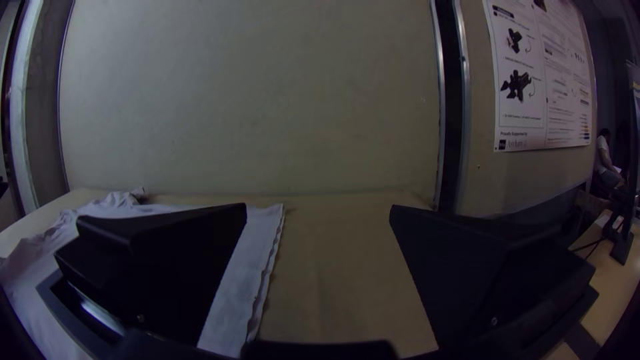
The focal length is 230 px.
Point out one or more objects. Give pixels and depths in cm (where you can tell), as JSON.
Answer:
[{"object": "table", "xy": [347, 280], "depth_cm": 25.8}, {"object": "pale t-shirt", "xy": [251, 261], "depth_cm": 28.9}, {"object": "poster", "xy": [544, 81]}, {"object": "wall panel", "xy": [253, 100], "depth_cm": 54.0}]

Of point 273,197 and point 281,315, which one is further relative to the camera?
point 273,197

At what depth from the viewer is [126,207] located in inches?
16.19

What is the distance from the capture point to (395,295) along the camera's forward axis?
0.728 feet

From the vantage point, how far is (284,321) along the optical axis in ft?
0.63

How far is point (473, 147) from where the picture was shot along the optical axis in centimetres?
57.2

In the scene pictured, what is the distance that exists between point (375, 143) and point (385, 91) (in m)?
0.14

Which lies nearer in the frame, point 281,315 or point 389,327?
point 389,327

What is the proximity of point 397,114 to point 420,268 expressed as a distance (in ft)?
1.73

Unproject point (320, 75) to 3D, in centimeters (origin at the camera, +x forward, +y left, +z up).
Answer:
(53.6, -0.4, 18.7)

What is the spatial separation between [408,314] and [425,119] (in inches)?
19.45

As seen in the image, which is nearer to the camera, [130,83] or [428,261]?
[428,261]

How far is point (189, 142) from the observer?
0.55 m

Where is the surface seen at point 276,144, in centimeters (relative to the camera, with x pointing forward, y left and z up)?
(56.0, 10.5, 1.9)

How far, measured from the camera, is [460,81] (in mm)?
542

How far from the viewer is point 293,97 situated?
0.54 m

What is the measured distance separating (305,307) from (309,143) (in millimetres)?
399

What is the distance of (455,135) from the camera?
56.8cm
